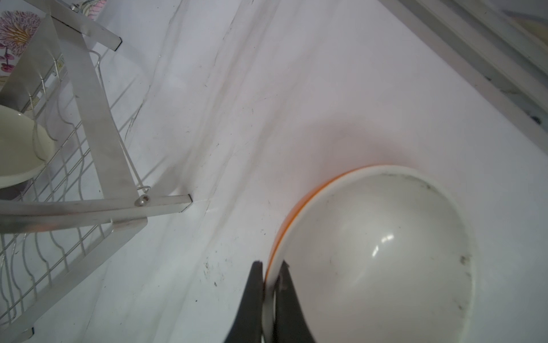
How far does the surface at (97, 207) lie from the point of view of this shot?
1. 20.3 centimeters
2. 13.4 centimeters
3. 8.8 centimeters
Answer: 2. 13.4 centimeters
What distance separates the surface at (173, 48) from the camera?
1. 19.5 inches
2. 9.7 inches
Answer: 2. 9.7 inches
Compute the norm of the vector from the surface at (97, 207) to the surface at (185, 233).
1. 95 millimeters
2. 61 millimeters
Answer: 1. 95 millimeters
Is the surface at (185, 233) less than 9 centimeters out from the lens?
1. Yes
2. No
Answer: 2. No
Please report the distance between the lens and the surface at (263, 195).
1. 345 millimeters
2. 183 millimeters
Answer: 2. 183 millimeters
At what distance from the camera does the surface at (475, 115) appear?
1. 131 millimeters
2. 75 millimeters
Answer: 1. 131 millimeters
